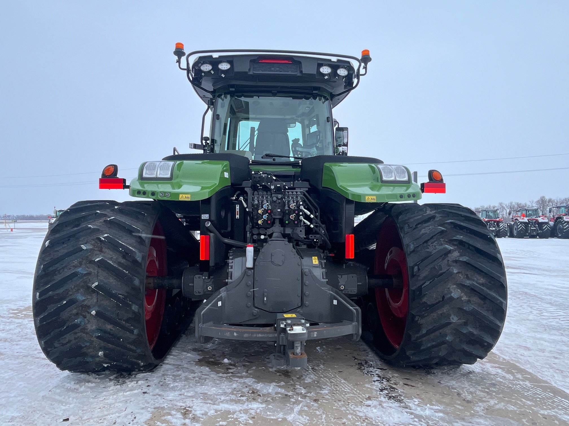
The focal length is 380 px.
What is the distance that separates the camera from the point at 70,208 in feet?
9.27

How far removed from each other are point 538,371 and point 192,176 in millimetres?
3148

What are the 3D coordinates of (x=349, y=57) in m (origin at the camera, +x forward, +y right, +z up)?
(4.00, 0.68, 1.62)

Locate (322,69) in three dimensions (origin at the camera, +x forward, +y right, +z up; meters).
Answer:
(3.97, 0.39, 1.49)

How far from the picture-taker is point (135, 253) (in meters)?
2.63

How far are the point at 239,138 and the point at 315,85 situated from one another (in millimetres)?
1004

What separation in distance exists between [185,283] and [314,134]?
7.22 feet

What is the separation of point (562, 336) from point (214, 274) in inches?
143

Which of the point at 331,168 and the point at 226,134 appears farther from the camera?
the point at 226,134

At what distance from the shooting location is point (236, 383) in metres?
2.77

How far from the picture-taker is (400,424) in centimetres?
224

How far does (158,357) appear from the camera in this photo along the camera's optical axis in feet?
10.1

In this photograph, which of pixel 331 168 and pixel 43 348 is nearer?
pixel 43 348

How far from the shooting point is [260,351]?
11.5ft

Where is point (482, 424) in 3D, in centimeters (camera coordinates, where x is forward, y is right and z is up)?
(227, 117, -126)

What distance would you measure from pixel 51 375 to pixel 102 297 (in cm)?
95

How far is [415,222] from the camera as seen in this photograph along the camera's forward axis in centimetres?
284

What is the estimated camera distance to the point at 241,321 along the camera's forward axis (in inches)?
110

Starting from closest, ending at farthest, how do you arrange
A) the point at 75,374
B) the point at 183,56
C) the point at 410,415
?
1. the point at 410,415
2. the point at 75,374
3. the point at 183,56

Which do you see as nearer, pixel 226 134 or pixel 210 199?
pixel 210 199

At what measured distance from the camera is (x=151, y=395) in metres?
2.54

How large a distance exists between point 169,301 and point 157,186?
1.46 meters

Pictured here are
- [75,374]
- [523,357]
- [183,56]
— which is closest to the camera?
[75,374]
